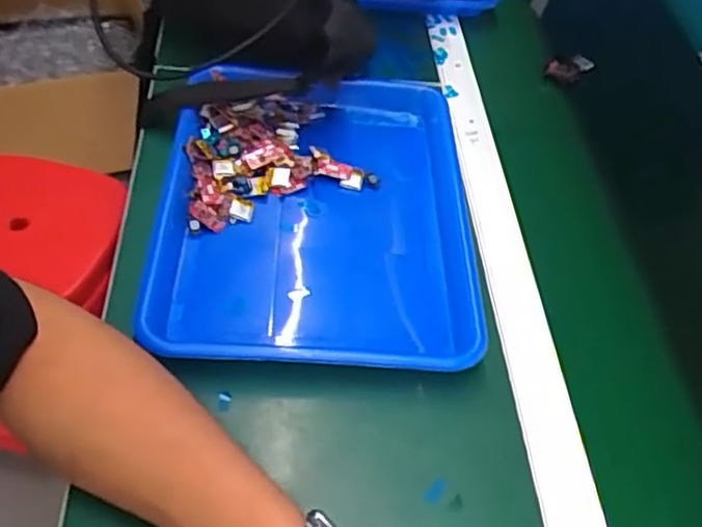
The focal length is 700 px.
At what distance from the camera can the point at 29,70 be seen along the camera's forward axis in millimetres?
1553

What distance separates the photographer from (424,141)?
0.683 metres

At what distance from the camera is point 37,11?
1.630 m

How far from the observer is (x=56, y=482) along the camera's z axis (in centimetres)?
106.7

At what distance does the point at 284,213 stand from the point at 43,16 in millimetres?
1322

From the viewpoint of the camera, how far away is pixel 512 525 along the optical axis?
0.439 meters

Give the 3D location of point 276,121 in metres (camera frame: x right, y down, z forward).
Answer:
(-0.069, -0.131, 0.651)

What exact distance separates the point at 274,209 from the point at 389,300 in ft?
0.426

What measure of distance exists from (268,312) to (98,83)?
1160 mm

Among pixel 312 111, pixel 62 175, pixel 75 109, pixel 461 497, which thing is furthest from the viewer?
pixel 75 109

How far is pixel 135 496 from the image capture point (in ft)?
1.274

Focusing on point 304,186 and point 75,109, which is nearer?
point 304,186

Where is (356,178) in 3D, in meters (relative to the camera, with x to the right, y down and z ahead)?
(0.005, -0.074, 0.619)

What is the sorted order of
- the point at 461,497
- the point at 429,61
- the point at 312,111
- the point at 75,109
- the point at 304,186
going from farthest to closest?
1. the point at 75,109
2. the point at 429,61
3. the point at 312,111
4. the point at 304,186
5. the point at 461,497

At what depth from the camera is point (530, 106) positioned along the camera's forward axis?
82.1cm

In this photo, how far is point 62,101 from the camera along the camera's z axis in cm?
143.7

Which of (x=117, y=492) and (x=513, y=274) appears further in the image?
(x=513, y=274)

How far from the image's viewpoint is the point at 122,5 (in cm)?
162.9

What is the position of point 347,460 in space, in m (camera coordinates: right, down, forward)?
(-0.002, 0.128, 0.459)

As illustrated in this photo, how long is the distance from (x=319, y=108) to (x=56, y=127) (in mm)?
931

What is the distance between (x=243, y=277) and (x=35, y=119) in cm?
106.7

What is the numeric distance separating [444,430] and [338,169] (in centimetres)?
25.2

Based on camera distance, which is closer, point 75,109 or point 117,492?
point 117,492
